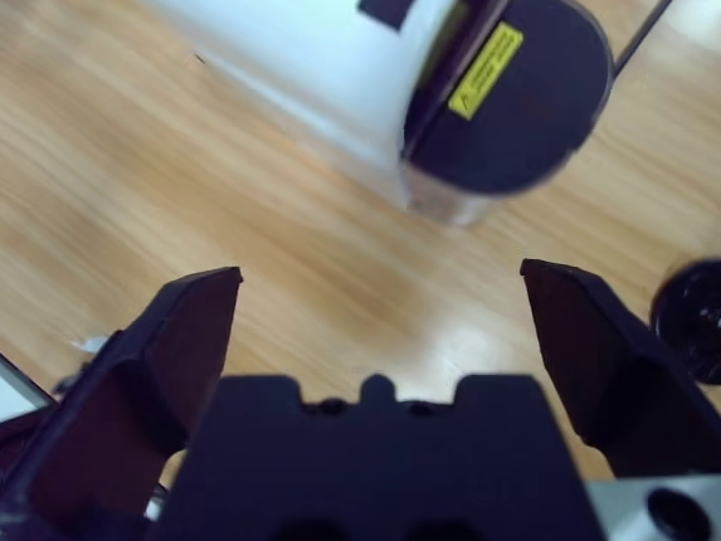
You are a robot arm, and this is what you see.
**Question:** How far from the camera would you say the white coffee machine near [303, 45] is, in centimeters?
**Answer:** 16.2 centimetres

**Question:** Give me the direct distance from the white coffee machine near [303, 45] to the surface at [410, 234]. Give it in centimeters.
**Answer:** 21.2 centimetres

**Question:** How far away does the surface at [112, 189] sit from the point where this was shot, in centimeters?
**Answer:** 40.3 centimetres

